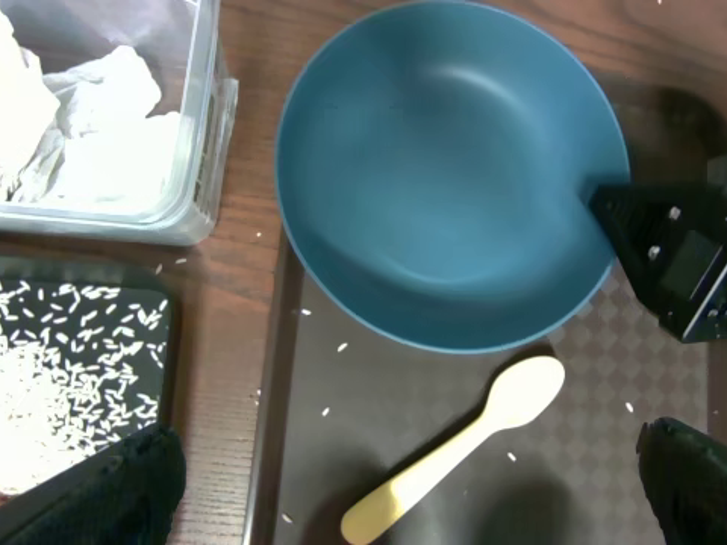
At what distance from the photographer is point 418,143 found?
1.035 feet

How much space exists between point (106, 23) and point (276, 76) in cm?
9.6

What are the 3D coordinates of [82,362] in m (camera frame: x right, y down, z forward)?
(-0.156, 0.050, 0.288)

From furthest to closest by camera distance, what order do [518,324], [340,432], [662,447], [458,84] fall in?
[458,84], [340,432], [518,324], [662,447]

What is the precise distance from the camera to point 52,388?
0.285 metres

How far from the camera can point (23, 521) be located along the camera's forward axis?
0.065 metres

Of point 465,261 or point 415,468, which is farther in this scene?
point 465,261

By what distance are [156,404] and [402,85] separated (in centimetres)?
24.1

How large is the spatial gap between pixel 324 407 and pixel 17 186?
19.3cm

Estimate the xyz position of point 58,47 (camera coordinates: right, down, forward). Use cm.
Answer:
(-18.0, -13.4, 30.8)

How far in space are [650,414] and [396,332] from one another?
0.185 metres

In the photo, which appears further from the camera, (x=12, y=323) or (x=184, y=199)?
(x=12, y=323)

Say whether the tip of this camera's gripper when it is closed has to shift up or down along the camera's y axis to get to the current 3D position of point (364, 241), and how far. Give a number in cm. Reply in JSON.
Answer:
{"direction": "up", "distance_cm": 5.3}

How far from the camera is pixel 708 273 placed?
19.7 centimetres

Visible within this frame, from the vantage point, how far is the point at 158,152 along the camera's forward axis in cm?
28.0

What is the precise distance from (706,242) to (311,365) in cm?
21.5

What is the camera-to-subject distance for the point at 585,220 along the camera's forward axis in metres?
0.292

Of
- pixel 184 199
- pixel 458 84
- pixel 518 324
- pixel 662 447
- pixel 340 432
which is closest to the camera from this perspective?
pixel 662 447

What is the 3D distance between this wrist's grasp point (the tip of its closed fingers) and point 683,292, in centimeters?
17.7

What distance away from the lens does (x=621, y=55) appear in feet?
1.114

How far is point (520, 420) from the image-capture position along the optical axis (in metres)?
0.290

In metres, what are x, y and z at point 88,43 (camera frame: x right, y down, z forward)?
(-0.162, -0.136, 0.305)

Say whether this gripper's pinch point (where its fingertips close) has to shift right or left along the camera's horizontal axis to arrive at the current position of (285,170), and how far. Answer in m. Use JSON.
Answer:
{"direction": "left", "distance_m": 0.049}

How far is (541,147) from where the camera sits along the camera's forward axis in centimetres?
31.2

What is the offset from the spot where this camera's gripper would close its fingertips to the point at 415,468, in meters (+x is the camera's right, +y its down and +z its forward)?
(0.023, 0.081, 0.191)
